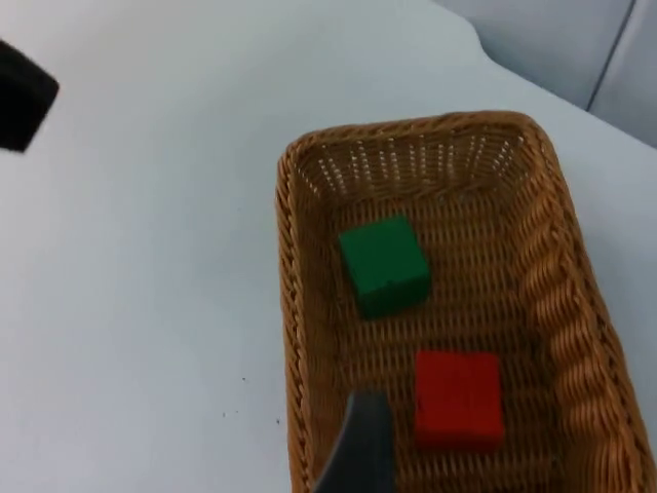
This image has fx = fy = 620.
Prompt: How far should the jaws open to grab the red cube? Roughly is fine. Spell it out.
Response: Five centimetres.

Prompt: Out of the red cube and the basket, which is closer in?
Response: The red cube.

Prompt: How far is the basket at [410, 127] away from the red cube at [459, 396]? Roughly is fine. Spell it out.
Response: Twenty centimetres.

